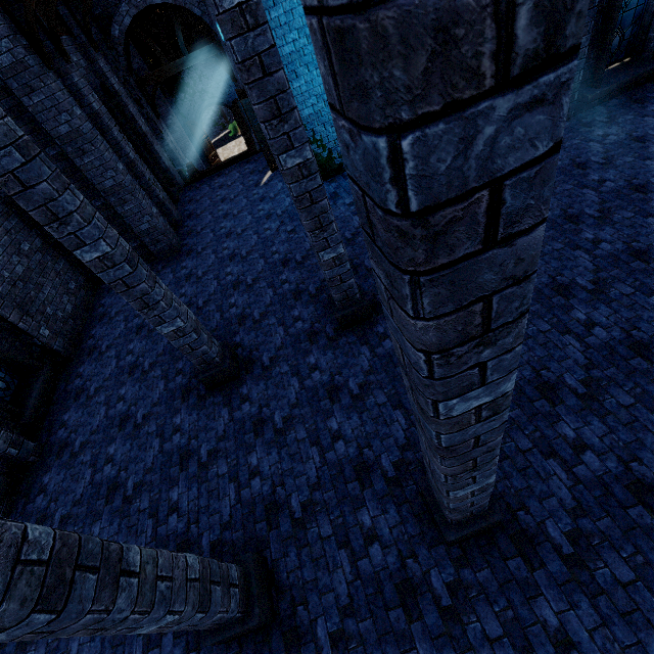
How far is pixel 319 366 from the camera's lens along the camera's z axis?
6.44 meters

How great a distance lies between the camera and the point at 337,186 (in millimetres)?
11047

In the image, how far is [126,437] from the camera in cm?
679

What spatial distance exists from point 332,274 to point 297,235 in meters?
4.43

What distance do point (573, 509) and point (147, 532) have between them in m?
6.18

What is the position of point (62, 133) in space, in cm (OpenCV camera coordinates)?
(-687, -504, 851)

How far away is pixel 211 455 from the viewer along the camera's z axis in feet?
19.4

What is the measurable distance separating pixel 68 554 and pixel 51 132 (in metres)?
10.5

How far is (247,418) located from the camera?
6.18 m

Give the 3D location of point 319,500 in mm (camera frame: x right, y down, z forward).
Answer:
(-114, 2576, 4863)

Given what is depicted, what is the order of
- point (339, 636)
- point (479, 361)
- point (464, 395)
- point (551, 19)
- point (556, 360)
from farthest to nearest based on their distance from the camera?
1. point (556, 360)
2. point (339, 636)
3. point (464, 395)
4. point (479, 361)
5. point (551, 19)

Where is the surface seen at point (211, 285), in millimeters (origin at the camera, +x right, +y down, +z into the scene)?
(-3370, -1202, 9500)

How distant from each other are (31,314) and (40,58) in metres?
6.26

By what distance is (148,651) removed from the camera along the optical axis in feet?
14.1

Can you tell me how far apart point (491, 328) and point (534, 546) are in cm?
406

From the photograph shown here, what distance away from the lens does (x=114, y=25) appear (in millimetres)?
13453

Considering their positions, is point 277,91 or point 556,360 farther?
point 556,360

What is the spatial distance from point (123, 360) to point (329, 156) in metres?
8.91

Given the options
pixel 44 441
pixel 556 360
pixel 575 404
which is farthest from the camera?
pixel 44 441

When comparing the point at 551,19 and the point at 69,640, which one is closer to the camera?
the point at 551,19

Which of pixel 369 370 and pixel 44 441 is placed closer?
pixel 369 370

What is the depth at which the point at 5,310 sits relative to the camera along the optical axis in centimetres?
789

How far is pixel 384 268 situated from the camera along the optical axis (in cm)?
115
